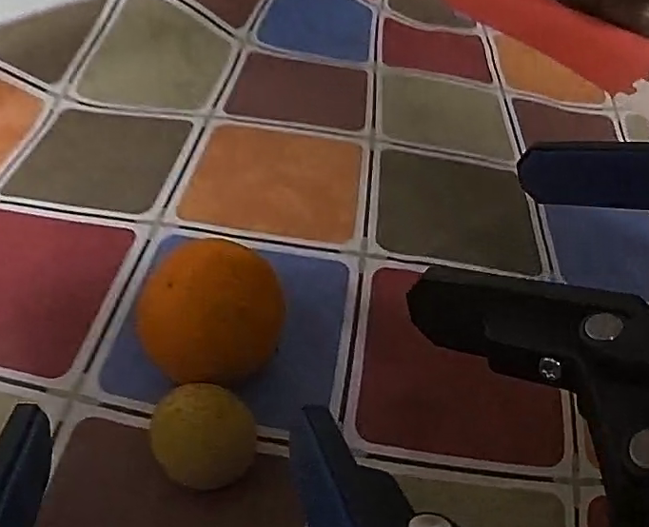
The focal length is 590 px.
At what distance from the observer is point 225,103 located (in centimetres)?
27.2

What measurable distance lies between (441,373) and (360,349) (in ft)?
0.088

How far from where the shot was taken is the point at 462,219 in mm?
233

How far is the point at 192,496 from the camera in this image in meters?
0.139

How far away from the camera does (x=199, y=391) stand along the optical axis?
138 mm

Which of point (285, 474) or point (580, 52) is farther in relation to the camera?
point (580, 52)

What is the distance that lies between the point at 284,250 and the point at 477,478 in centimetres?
10.2

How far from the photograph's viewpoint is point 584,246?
0.234 meters

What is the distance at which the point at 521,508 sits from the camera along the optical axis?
15.0cm

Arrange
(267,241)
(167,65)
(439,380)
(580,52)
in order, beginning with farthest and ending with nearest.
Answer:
(580,52), (167,65), (267,241), (439,380)

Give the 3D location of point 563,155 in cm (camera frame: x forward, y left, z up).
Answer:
(15.7, -7.0, 3.0)

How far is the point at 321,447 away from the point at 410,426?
0.070 m

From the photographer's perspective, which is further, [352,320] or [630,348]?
[352,320]

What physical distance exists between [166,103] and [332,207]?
104 mm

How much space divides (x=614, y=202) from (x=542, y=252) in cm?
7.3

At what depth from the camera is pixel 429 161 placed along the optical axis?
258mm

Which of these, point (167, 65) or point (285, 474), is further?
point (167, 65)

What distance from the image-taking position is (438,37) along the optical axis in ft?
1.177

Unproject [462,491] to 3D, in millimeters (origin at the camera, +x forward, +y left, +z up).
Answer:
(152, -41, -62)

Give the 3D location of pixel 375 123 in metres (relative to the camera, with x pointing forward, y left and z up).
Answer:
(0.274, -0.026, 0.066)

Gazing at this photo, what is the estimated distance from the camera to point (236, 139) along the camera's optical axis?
0.825 ft

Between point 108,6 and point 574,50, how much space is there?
12.97 inches

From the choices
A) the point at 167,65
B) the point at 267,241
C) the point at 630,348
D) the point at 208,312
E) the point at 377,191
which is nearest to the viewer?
the point at 630,348
